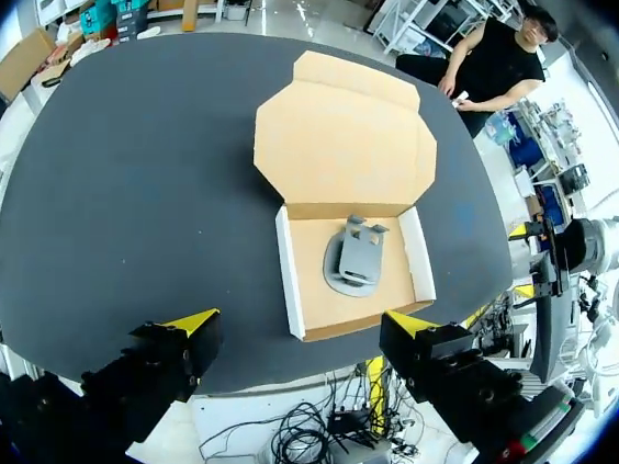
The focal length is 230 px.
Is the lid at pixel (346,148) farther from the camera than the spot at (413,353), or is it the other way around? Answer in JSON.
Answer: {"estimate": "lid at pixel (346,148)"}
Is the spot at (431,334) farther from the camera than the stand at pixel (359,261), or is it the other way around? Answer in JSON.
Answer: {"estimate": "stand at pixel (359,261)"}
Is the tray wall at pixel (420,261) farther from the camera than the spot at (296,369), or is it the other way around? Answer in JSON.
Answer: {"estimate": "tray wall at pixel (420,261)"}
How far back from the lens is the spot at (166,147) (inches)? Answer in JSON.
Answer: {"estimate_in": 10.2}
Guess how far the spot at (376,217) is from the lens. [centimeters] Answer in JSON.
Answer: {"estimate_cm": 32.6}
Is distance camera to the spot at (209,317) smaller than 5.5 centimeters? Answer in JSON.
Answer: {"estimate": false}
